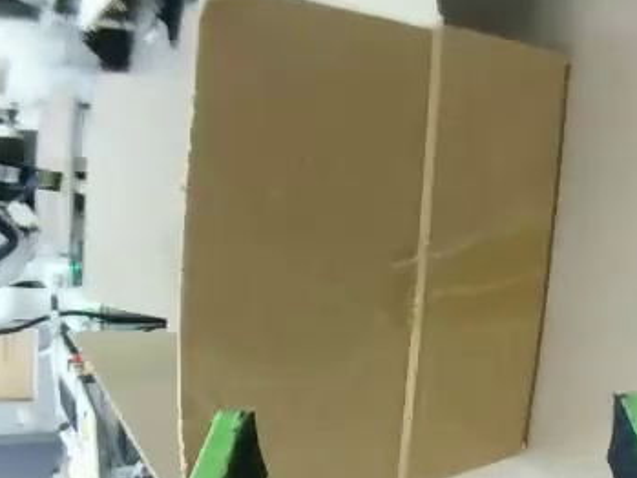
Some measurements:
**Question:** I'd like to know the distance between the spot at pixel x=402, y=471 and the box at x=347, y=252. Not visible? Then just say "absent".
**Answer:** Straight line: 12.6 centimetres.

